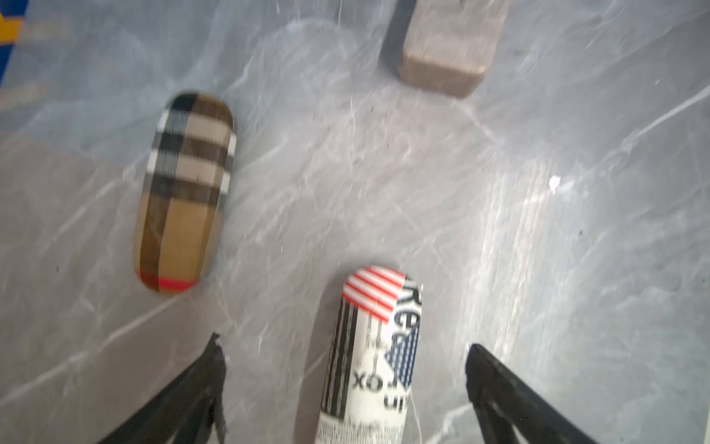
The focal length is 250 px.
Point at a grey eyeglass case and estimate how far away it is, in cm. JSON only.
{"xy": [450, 46], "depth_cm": 18.3}
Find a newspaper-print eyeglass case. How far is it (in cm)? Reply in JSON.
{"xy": [368, 357], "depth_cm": 16.7}
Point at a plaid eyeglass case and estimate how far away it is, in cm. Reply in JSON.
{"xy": [183, 191], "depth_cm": 19.7}
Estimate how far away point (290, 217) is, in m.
0.221
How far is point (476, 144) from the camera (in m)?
0.206
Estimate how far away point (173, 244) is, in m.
0.197
